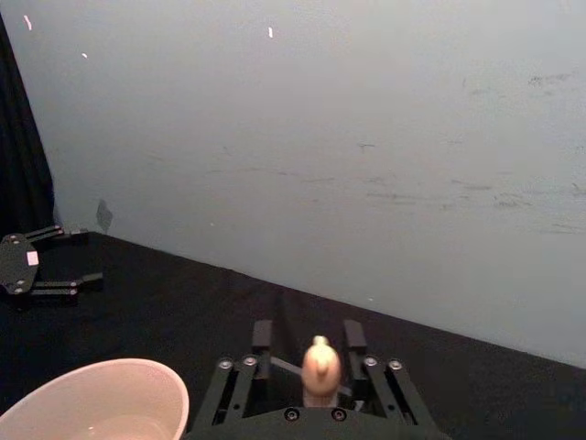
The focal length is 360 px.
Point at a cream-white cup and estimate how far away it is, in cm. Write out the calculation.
Location: (91, 403)
Edge pixels: (22, 399), (188, 399)
Size in the image = 188 − 22 = 166 px
True size ≈ 12.2 cm
Depth = focal length × true size / size in the image = 360 × 12.2 / 166 = 26.5 cm
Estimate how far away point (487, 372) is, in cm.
36.1
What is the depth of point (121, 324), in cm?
47.5
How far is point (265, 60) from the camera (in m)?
0.473
